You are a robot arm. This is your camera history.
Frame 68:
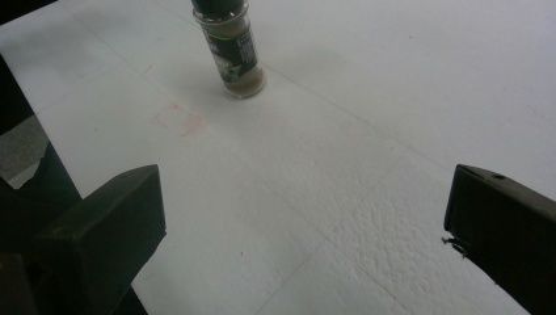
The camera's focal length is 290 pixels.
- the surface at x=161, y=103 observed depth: 280 millimeters
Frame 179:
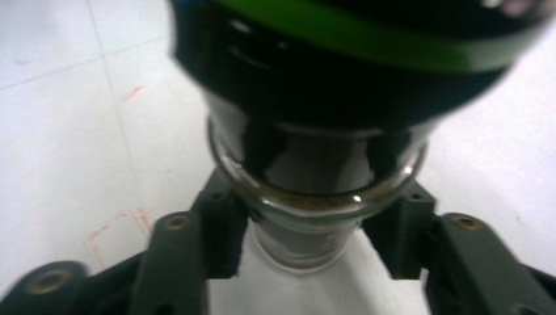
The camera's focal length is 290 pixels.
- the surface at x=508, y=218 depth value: 123 millimeters
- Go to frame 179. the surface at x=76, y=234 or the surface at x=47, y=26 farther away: the surface at x=47, y=26
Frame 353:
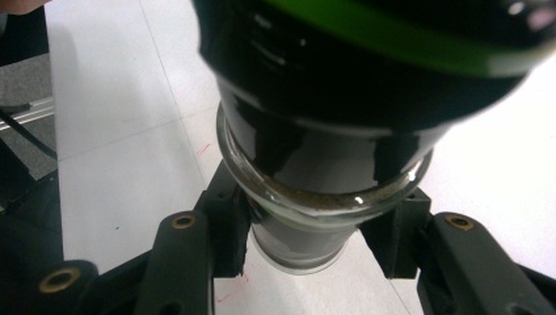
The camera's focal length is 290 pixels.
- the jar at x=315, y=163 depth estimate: 54 millimeters
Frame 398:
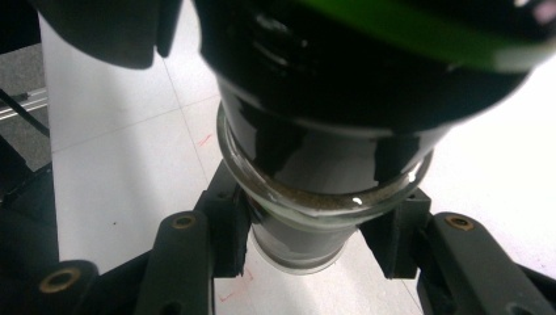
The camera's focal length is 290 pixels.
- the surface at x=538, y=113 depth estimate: 238 millimeters
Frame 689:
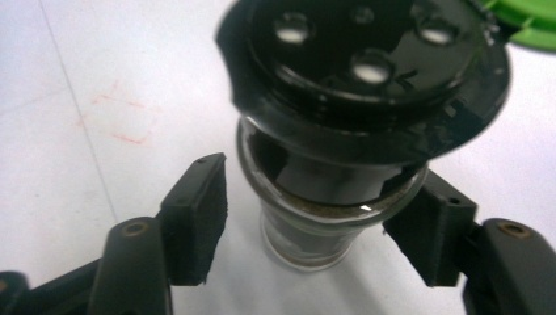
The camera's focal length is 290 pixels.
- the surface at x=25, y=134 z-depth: 159 millimeters
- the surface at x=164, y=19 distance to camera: 204 millimeters
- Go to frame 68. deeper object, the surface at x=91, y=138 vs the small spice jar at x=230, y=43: the surface at x=91, y=138
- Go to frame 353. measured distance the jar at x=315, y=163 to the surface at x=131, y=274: 48 millimeters
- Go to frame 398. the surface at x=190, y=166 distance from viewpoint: 220 millimeters
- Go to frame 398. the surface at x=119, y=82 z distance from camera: 259 millimeters
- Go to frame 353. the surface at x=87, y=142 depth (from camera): 246 millimeters
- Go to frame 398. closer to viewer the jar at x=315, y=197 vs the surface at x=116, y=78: the jar at x=315, y=197
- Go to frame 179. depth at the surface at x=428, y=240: 71 millimeters
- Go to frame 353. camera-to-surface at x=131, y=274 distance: 64 millimeters
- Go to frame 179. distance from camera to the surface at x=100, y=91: 166 millimeters
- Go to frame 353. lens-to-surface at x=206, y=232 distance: 65 millimeters
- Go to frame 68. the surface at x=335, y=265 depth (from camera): 172 millimeters
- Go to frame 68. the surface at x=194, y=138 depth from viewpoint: 247 millimeters
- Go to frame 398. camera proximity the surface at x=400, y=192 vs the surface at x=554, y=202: the surface at x=400, y=192
